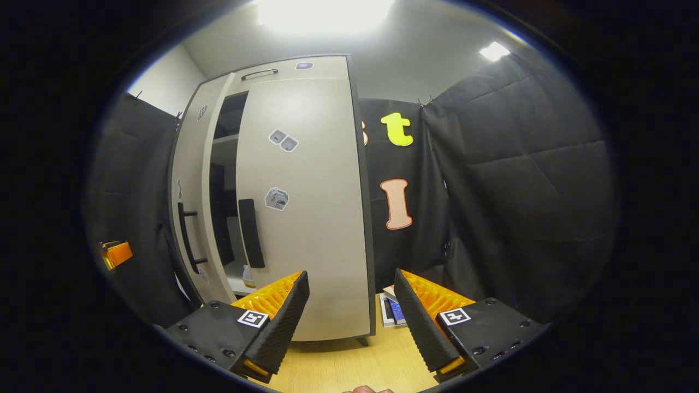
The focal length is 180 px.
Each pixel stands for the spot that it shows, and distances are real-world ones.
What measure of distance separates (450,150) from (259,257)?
101.3 cm

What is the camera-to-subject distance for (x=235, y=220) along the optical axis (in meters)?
0.580

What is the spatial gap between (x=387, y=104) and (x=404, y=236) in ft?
3.197

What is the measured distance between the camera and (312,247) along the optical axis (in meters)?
0.297

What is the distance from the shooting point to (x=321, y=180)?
0.987ft

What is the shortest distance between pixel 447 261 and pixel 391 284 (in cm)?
37.5

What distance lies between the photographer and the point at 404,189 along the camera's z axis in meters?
0.935

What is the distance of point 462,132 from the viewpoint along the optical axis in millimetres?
696

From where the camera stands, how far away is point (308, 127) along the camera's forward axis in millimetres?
293

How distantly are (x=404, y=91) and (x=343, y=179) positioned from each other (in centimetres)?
124.1

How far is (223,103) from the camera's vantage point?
1.112 ft

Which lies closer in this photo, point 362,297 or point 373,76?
point 362,297

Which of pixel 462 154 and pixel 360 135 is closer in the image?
pixel 360 135

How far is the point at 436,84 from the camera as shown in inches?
37.91

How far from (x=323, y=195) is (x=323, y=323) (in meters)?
0.338

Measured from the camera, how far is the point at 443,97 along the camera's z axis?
31.07 inches

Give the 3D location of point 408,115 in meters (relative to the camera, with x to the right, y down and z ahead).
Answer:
(0.400, -0.660, 0.999)

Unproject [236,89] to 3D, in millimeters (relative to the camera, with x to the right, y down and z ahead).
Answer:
(-329, -368, 317)

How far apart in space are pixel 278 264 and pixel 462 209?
90.4 centimetres

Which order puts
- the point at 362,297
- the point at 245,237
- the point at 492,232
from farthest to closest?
the point at 492,232, the point at 362,297, the point at 245,237

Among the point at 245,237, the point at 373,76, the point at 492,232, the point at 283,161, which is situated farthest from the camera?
the point at 373,76

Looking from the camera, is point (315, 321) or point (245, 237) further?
point (315, 321)

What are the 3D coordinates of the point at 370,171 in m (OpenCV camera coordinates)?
(0.110, -0.173, 0.893)
